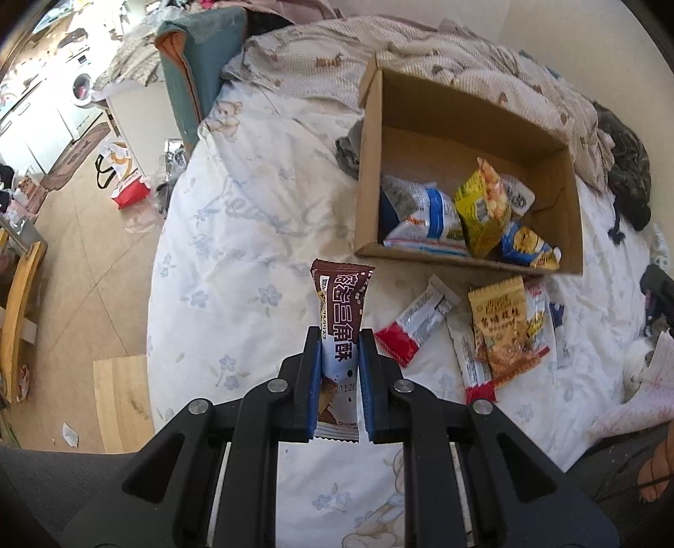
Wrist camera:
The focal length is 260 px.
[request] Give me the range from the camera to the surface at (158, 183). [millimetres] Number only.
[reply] 645
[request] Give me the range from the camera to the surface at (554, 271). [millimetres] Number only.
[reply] 231
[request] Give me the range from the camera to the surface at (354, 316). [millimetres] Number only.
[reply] 112
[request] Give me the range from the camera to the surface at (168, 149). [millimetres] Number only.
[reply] 650
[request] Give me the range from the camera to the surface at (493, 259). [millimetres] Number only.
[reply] 287
